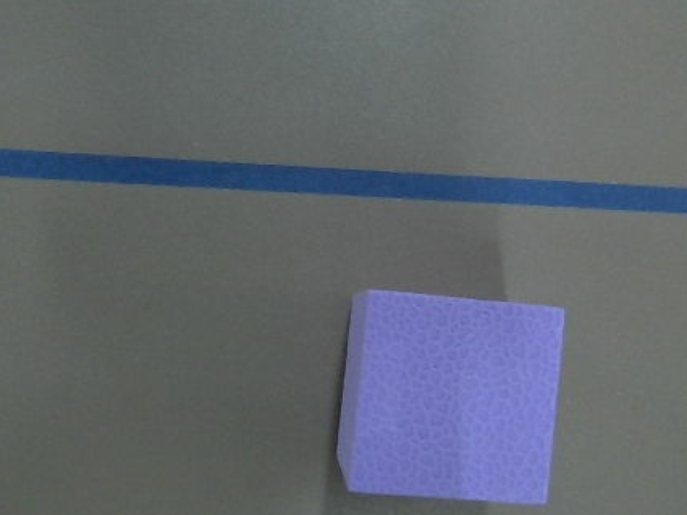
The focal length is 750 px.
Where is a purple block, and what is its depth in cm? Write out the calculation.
Location: (451, 376)
Opposite edges: (440, 496), (458, 300)
Apparent size = √((458 − 440)² + (496 − 300)²) = 197 px
Physical size ≈ 5.9 cm
Distance from the camera = focal length × physical size / apparent size = 750 × 5.9 / 197 = 22.5 cm
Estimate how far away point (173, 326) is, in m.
0.28
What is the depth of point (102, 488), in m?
0.28
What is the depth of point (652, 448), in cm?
29.2
